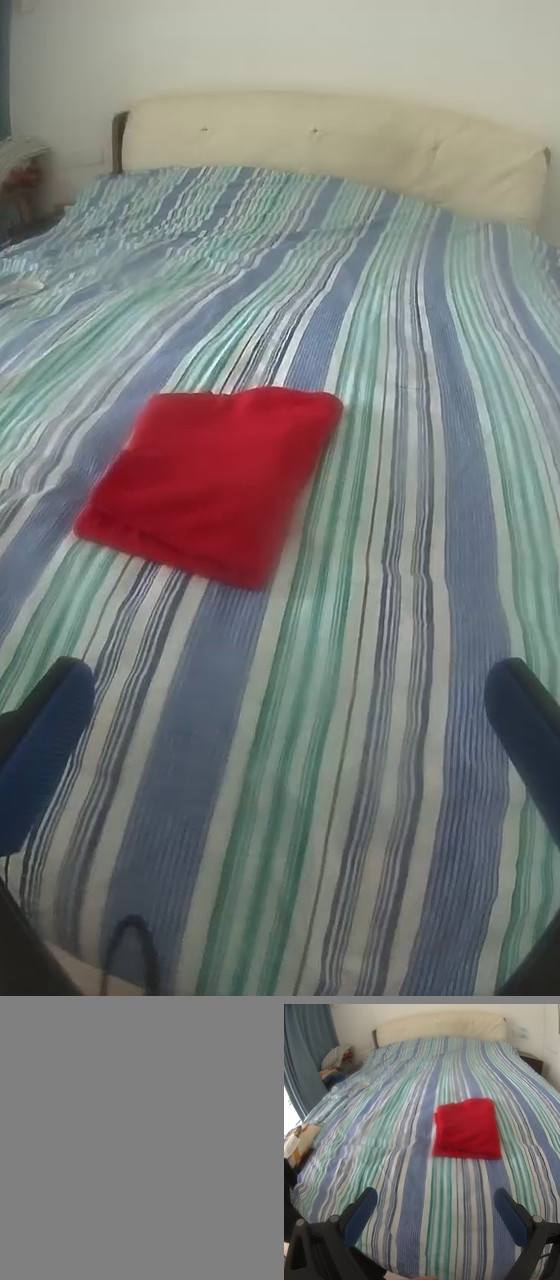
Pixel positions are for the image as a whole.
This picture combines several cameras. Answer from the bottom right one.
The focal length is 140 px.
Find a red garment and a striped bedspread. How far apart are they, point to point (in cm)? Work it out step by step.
Red garment: pixel (467, 1129), depth ≈ 40.6 cm
Striped bedspread: pixel (413, 1202), depth ≈ 29.3 cm
Gap across the image ≈ 22.6 cm
Depth gap = 40.6 − 29.3 = 11.3 cm
Total distance = √(gap across the image² + depth gap²) = √(22.6² + 11.3²) = 25.3 cm
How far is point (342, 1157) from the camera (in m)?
0.407
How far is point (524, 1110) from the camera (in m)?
0.451
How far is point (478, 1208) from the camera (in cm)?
26.7
